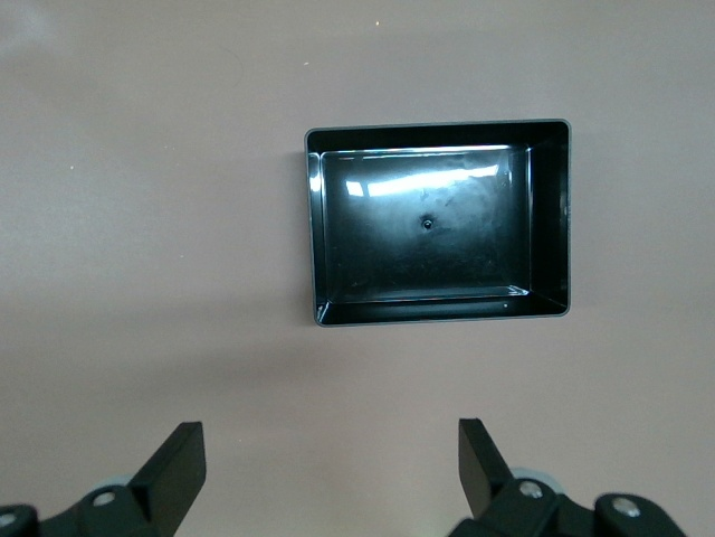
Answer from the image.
Can you tell how far the spot at pixel (92, 304) is from the camera in centimeters? I'd estimate 63.0 centimetres.
distance the spot at pixel (340, 167) and the spot at pixel (92, 304)
Give it in centimeters. It comes to 41.5 centimetres.
I want to know how far the spot at pixel (582, 363) is from the camera. Give it in centimeters. I'd estimate 64.6 centimetres.
